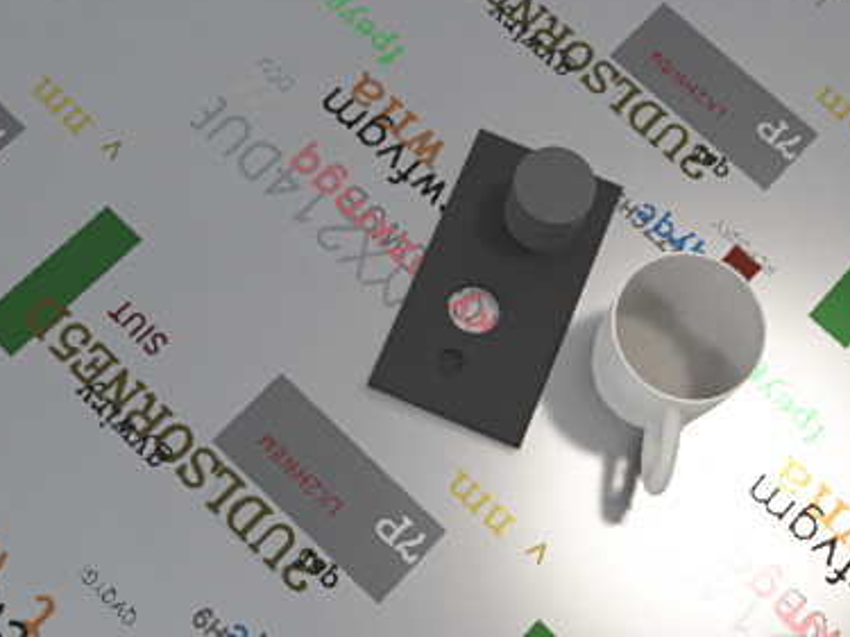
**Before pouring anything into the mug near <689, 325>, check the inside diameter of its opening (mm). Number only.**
74

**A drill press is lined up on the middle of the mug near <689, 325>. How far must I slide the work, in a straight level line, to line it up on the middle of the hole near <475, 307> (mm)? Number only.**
102

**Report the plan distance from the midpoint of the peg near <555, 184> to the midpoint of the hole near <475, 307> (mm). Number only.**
66

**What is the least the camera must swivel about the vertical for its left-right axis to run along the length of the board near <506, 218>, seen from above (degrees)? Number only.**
67

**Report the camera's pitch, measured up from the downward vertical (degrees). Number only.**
17

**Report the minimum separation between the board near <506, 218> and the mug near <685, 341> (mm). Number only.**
16

